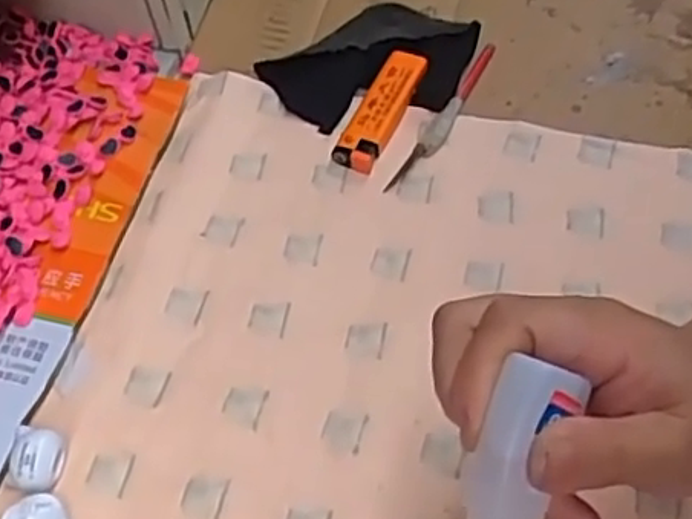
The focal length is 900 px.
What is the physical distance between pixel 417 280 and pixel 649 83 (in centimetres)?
17.8

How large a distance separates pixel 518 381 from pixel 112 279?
244mm

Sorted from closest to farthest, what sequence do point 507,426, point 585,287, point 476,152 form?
point 507,426 → point 585,287 → point 476,152

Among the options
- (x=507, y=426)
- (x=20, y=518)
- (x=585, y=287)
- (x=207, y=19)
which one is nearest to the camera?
(x=507, y=426)

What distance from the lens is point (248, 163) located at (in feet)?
1.577

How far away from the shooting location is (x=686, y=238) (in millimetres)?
437

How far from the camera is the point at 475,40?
50.6cm

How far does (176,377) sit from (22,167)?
143mm

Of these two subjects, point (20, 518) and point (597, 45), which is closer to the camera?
point (20, 518)

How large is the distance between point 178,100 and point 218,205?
67 millimetres

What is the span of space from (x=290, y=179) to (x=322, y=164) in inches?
0.74

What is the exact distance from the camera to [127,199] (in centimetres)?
45.3

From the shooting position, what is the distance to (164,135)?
1.544 feet

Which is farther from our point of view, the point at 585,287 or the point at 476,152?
the point at 476,152

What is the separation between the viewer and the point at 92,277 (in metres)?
0.429

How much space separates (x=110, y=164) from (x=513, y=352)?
0.885ft

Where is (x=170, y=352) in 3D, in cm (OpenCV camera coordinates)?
(-8.2, 4.3, 42.0)

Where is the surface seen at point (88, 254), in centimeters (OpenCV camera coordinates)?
(-12.6, -0.2, 43.6)

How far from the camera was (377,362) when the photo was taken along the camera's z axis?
41.1cm

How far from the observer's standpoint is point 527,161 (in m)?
0.465

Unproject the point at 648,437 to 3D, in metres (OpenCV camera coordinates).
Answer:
(0.090, 0.052, 0.271)

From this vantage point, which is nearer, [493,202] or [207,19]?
[493,202]

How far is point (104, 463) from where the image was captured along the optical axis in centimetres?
38.8
